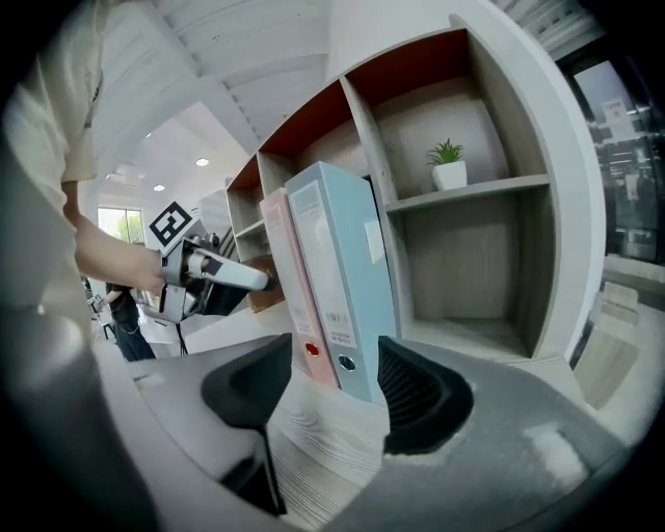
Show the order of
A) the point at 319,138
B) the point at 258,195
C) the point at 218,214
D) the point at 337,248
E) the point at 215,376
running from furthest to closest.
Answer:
the point at 218,214, the point at 258,195, the point at 319,138, the point at 337,248, the point at 215,376

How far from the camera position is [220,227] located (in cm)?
300.2

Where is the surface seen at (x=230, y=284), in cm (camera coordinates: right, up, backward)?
(-12.3, -2.8, -16.8)

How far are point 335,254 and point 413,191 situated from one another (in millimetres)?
273

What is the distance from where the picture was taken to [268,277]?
0.187 meters

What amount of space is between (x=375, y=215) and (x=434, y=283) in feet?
0.758

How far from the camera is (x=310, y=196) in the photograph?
0.153 meters

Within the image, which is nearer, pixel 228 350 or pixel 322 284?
pixel 228 350

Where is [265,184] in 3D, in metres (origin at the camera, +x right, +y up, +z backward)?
(-0.190, 0.216, -0.396)

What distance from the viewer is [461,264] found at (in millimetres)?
282

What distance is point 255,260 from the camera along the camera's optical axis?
60.8 cm

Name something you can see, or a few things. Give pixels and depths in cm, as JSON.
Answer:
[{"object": "blue binder", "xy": [338, 269], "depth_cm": 15.7}, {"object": "pink binder", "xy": [290, 280], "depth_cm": 19.7}]

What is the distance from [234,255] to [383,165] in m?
3.862

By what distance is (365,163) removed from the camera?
34.8cm

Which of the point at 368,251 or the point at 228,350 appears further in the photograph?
the point at 368,251

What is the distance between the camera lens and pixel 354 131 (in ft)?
1.096

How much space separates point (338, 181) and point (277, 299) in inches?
25.03

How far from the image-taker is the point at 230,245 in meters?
3.225
